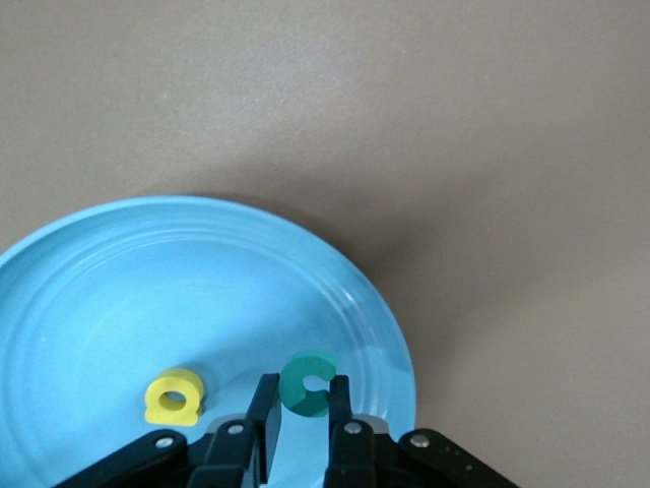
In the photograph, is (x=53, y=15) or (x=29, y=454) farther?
(x=29, y=454)

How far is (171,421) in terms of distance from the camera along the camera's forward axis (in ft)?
0.58

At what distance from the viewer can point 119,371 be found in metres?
0.18

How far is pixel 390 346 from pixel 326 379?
3.7 centimetres

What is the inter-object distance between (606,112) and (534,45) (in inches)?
1.87

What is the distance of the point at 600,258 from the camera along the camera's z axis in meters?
0.20

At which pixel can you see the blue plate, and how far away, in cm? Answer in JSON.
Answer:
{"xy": [122, 295], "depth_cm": 16.9}

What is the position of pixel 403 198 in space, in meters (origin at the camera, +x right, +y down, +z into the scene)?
(0.034, -0.023, 0.180)

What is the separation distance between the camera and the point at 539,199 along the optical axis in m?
0.19

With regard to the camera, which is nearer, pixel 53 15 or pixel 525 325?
pixel 53 15

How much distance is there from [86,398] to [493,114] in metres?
0.22

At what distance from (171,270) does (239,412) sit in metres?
0.07

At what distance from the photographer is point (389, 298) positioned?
0.622 feet

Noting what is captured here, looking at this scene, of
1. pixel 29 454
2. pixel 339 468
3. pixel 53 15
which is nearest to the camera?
pixel 339 468

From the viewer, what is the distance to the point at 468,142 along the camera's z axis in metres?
0.18

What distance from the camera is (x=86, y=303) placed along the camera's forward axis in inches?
6.62

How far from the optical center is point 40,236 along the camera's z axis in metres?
0.14

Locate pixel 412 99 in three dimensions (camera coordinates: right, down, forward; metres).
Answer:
(0.037, -0.065, 0.171)
